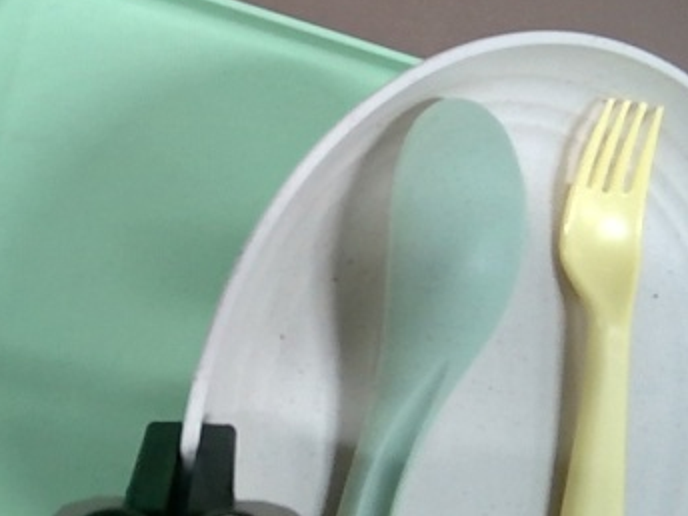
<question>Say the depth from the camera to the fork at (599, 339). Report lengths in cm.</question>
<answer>It's about 22.7 cm away.</answer>
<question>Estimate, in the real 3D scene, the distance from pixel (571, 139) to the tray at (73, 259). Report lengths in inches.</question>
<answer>About 6.4 in.</answer>
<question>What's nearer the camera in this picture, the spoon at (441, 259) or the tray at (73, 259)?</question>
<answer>The spoon, by the look of it.</answer>
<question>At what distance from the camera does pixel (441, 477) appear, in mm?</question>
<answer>Roughly 218 mm.</answer>
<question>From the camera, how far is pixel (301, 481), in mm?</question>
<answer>Somewhere near 192 mm.</answer>
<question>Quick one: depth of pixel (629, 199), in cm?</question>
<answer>About 21.6 cm from the camera.</answer>
